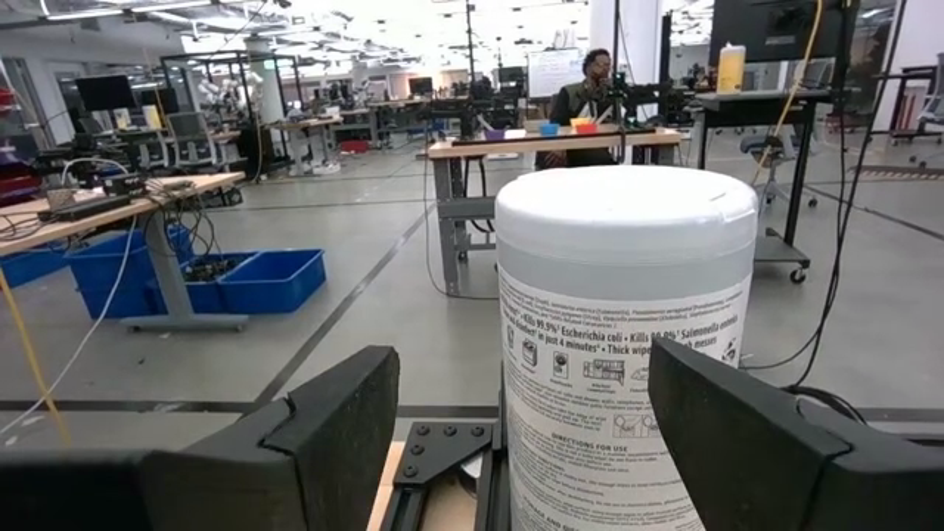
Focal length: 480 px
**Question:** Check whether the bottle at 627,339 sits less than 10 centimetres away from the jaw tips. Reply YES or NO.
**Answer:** YES

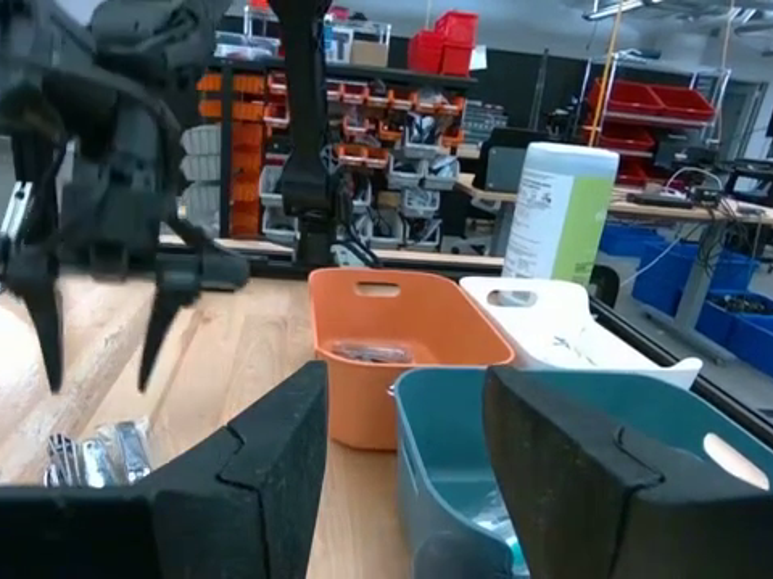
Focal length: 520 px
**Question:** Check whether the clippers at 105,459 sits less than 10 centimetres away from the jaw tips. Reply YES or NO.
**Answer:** NO

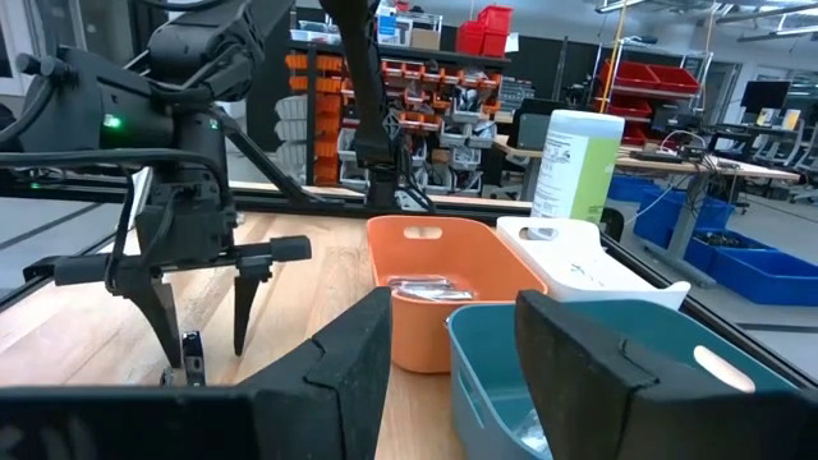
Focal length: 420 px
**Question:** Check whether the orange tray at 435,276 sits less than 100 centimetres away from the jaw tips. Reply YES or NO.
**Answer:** YES

